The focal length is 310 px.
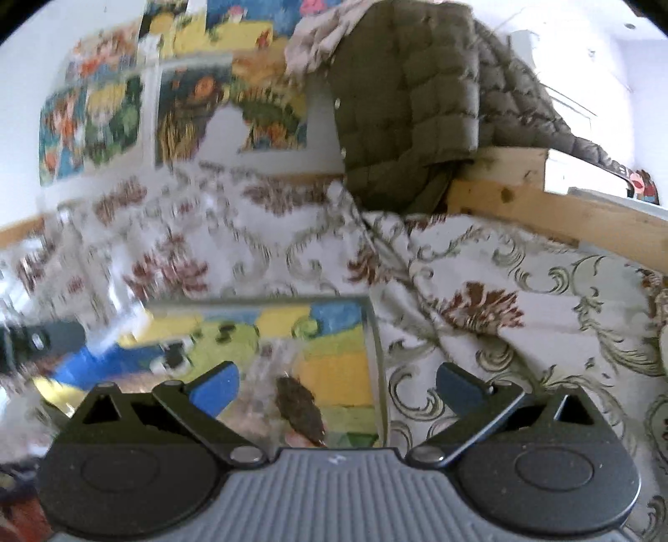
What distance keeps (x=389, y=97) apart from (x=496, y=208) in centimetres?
35.3

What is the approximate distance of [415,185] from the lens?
0.61m

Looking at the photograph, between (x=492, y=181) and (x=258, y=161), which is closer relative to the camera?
(x=492, y=181)

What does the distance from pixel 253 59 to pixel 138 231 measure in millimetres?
738

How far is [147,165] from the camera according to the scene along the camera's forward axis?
839mm

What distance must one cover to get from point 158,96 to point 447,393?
114.8 centimetres

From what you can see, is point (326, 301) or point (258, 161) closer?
point (326, 301)

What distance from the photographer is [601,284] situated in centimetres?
23.9

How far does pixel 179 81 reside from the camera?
763mm

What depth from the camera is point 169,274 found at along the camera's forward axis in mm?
462

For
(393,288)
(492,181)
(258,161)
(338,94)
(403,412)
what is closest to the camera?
(403,412)

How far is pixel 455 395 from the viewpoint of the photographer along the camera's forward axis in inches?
4.12

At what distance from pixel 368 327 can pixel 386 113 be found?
503 millimetres

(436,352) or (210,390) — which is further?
(436,352)

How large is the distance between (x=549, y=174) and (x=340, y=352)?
41.3 cm

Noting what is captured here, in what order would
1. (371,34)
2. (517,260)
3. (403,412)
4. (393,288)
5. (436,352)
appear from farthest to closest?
1. (371,34)
2. (393,288)
3. (517,260)
4. (436,352)
5. (403,412)

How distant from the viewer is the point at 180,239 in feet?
1.66

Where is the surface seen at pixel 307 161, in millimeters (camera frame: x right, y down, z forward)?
(-102, -432, 986)

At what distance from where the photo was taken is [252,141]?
91.4cm

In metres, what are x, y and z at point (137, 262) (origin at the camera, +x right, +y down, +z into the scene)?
(-0.347, -0.047, 0.456)

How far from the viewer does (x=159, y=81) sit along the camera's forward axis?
0.74m

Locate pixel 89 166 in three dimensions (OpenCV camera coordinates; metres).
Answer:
(-0.879, -0.433, 0.765)

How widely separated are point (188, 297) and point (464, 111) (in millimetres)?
560
